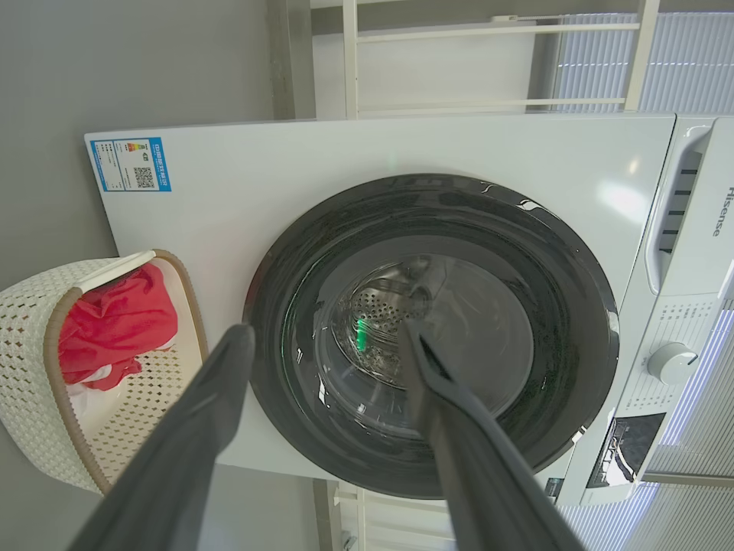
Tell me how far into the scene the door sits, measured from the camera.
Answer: Depth: 16.0 in.
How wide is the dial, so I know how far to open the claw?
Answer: Around 2.0 in across.
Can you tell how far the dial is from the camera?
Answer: It's about 17.0 in away.
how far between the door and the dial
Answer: Straight line: 6.4 in.
